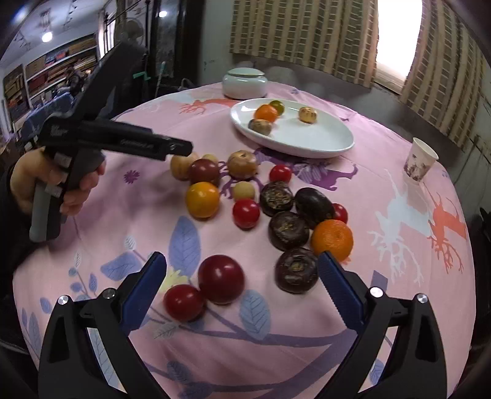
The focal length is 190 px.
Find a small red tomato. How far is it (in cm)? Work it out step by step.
Location: (246, 212)
Edges: (246, 198), (246, 228)
Size in the image = 228 - 198 = 30 px
True size ~ 3.1 cm
Distance = focal length * true size / size in the image = 190 * 3.1 / 30 = 19.6 cm
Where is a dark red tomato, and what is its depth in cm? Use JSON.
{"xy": [220, 276], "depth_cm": 12.9}
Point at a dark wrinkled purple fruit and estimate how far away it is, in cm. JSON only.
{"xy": [295, 269], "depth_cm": 15.2}
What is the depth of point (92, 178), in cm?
14.9
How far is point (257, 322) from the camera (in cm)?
13.3
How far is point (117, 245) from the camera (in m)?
0.168
